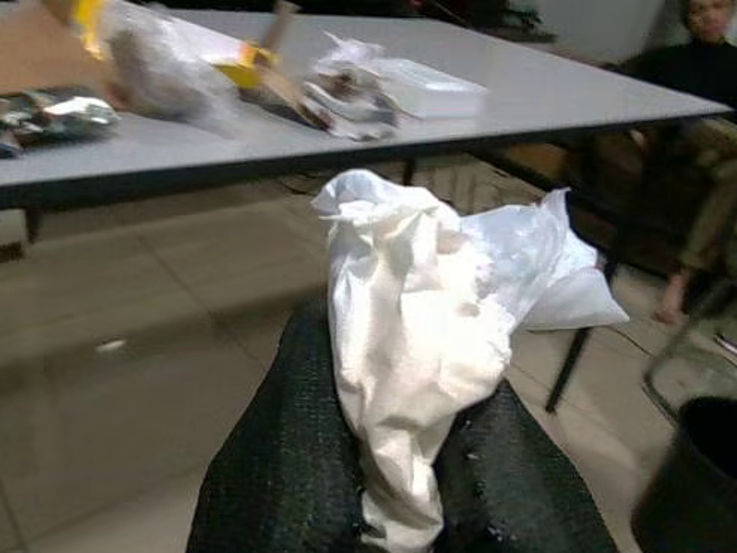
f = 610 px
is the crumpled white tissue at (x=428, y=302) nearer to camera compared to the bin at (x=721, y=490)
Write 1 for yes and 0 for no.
1
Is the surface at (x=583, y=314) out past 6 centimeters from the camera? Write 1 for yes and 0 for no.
1
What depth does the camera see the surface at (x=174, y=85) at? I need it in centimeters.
About 47 centimeters
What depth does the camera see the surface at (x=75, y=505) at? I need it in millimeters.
About 893 millimeters
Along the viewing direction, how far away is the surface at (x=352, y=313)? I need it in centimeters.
About 7 centimeters
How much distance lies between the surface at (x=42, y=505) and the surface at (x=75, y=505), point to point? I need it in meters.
About 0.05 meters
